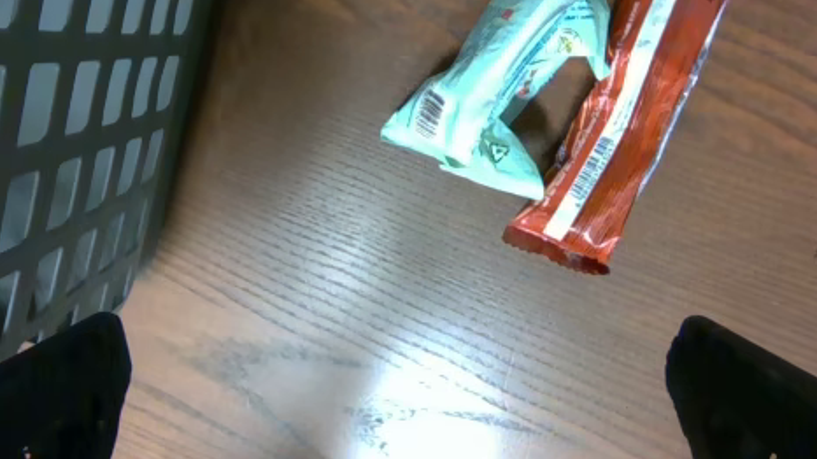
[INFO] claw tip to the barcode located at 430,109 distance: 17.5 cm
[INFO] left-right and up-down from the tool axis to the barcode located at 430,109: 1.7 cm right; 2.7 cm down
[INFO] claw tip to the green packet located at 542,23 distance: 17.9 cm
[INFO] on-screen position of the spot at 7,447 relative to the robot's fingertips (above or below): below
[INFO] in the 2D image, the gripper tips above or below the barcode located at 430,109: below
